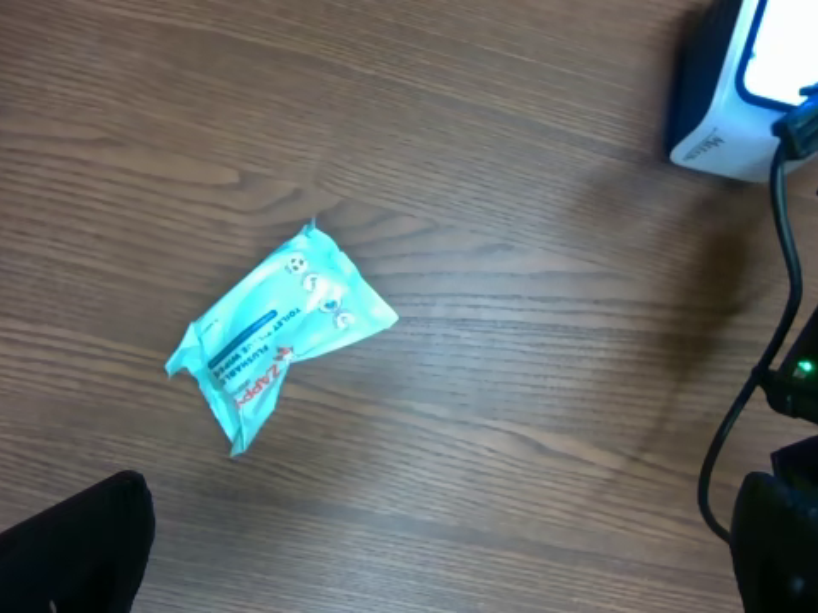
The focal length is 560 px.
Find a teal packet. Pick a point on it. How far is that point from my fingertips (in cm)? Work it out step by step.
Where the fingertips would meet: at (425, 503), depth ≈ 9.5 cm
Teal packet: at (302, 307), depth ≈ 32.8 cm
Forward = object depth - fingertip depth = 32.8 - 9.5 = 23.3 cm
Right of the fingertips ≈ -7.5 cm
Down from the fingertips ≈ -3.4 cm
Straight-line distance = sqrt(forward^2 + right^2 + down^2) = sqrt(23.3^2 + (-7.5)^2 + (-3.4)^2) = 24.7 cm
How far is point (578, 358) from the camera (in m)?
0.383
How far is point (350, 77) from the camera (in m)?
0.373
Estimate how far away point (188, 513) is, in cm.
33.2
